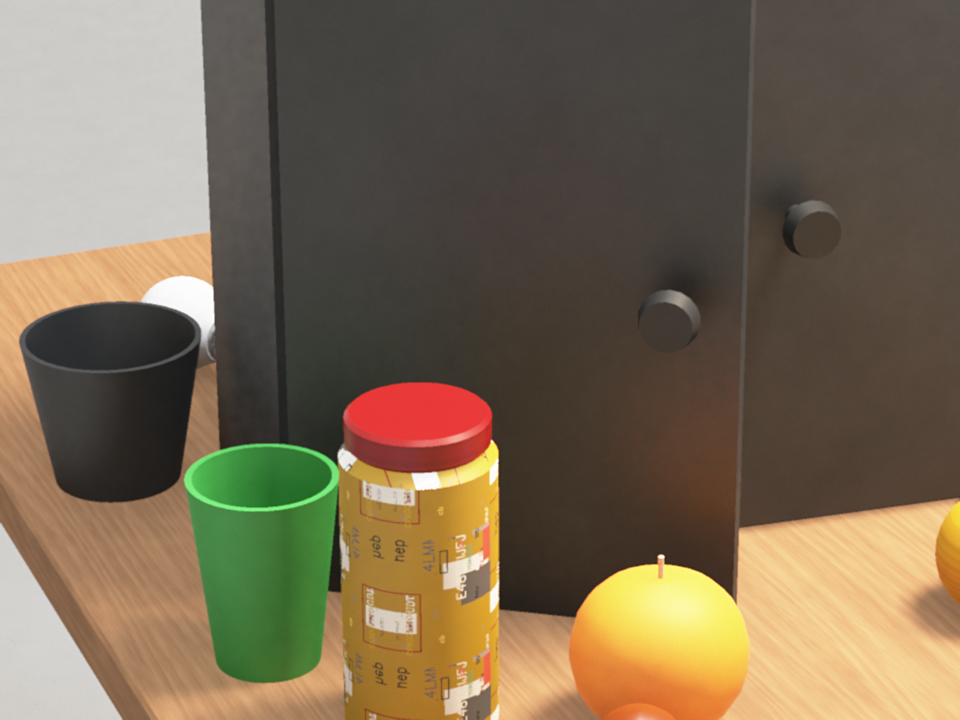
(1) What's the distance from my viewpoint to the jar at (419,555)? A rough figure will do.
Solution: ~129 centimetres.
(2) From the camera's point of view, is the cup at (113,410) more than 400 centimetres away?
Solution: No.
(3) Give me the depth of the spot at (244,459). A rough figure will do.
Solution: ~141 centimetres.
